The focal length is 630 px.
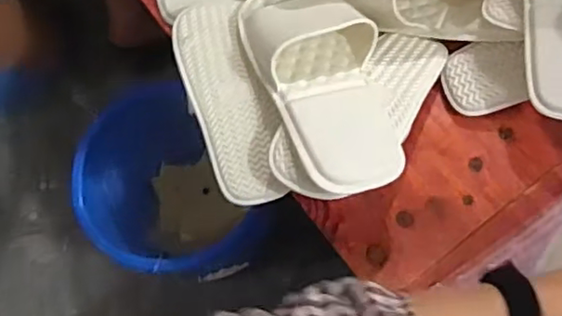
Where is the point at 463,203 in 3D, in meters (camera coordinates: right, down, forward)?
(0.177, 0.044, 0.594)

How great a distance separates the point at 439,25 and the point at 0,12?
0.840 m

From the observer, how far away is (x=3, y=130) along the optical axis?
125.3cm

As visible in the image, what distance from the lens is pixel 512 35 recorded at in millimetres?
592

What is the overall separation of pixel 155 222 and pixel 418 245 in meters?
0.591

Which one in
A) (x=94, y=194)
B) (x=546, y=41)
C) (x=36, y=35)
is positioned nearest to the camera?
(x=546, y=41)

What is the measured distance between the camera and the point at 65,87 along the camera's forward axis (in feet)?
4.122

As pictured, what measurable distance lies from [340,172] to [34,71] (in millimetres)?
863

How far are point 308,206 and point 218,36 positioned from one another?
0.198 meters

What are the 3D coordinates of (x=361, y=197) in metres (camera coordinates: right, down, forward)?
(0.079, 0.038, 0.606)

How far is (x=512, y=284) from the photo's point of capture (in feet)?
1.209

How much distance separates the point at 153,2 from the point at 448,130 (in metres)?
0.372

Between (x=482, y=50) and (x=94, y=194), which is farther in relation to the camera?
(x=94, y=194)

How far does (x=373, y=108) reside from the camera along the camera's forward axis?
1.911 ft

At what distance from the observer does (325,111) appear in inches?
22.59

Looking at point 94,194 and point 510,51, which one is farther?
point 94,194

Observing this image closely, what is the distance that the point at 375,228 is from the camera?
59.8 cm

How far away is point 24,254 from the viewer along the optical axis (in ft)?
3.897

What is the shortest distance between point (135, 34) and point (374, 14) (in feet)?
2.152

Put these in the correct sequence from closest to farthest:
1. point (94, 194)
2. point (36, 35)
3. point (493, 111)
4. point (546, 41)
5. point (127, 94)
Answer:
point (546, 41) < point (493, 111) < point (94, 194) < point (127, 94) < point (36, 35)

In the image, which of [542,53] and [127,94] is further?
[127,94]

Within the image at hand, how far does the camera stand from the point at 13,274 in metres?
1.177

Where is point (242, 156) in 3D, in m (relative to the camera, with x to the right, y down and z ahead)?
(-0.034, -0.002, 0.603)
